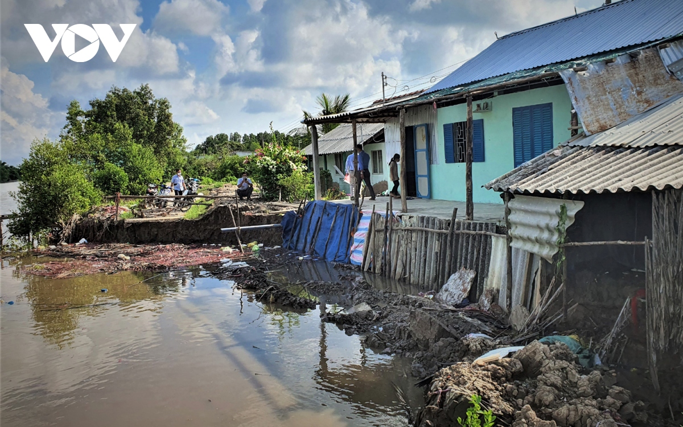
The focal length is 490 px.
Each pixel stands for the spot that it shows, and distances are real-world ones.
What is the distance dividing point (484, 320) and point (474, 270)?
128cm

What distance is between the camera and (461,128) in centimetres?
1345

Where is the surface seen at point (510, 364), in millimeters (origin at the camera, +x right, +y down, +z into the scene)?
(1868, 1666, 5422)

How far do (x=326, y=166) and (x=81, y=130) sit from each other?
52.7 ft

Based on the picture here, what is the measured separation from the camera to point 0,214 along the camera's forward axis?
19250 mm

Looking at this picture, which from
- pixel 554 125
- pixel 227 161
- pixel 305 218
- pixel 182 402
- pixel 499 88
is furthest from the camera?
pixel 227 161

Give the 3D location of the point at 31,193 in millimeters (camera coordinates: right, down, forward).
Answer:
(-11943, -755, 18844)

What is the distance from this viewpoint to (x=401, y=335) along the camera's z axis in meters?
7.78

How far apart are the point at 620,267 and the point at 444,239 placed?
3533 millimetres

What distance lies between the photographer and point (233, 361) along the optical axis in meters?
7.64

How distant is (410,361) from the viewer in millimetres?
7090

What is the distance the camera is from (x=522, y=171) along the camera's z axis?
23.6 feet

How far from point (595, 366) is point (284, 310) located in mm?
6039

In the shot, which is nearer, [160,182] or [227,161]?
[160,182]

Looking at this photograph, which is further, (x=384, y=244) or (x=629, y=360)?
(x=384, y=244)

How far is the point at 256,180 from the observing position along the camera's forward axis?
20.0 metres

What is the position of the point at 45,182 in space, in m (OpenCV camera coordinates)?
(-11.27, -1.18, 18.67)

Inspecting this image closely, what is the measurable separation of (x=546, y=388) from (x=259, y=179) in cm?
1620

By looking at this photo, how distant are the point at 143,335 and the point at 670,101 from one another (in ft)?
32.1

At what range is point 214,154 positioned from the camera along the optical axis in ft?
154

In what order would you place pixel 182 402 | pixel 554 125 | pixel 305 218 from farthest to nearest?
1. pixel 305 218
2. pixel 554 125
3. pixel 182 402

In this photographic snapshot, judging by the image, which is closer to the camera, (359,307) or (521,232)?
(521,232)

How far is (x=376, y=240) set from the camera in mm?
12055
